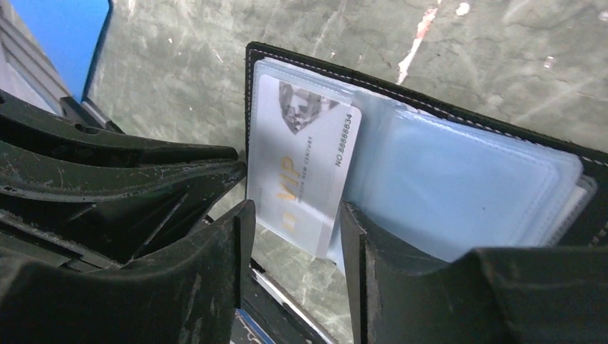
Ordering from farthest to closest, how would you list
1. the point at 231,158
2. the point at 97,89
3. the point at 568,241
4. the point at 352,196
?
the point at 97,89 > the point at 231,158 > the point at 352,196 > the point at 568,241

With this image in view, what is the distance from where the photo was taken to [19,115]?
0.384 feet

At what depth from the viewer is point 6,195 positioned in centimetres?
9.6

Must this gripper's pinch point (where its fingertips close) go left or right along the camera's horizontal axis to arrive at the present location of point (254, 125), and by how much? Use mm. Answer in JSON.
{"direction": "left", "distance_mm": 23}

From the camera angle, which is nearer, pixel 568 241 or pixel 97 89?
pixel 568 241

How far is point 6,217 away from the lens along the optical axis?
95mm

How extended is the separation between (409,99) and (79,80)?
0.34 metres

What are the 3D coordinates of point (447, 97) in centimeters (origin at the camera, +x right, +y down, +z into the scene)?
(5.0, -2.7, 11.3)

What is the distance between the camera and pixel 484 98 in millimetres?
106

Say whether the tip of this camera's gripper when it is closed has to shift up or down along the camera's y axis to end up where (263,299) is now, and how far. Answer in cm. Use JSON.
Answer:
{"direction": "down", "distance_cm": 8.3}

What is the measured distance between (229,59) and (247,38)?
1.9 cm

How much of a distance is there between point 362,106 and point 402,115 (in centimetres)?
1.7

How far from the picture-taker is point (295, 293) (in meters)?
0.21

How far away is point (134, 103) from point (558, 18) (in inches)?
11.06

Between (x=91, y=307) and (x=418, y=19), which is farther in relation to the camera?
(x=418, y=19)

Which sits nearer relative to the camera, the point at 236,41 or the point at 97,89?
the point at 236,41

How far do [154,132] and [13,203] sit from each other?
16.8 centimetres

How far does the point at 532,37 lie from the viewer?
9.2 centimetres

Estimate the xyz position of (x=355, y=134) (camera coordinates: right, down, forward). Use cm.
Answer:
(1.9, -1.5, 13.0)

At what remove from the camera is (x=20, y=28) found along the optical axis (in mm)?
370

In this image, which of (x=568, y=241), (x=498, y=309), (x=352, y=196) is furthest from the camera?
(x=352, y=196)

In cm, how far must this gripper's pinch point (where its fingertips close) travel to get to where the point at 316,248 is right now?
3.3

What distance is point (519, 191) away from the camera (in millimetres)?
99

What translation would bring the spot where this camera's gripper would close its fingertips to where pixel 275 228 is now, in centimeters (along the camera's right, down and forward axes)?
(-1.4, 1.6, 3.4)

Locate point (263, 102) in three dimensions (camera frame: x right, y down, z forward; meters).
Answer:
(-0.023, -0.034, 0.152)

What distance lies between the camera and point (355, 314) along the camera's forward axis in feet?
0.36
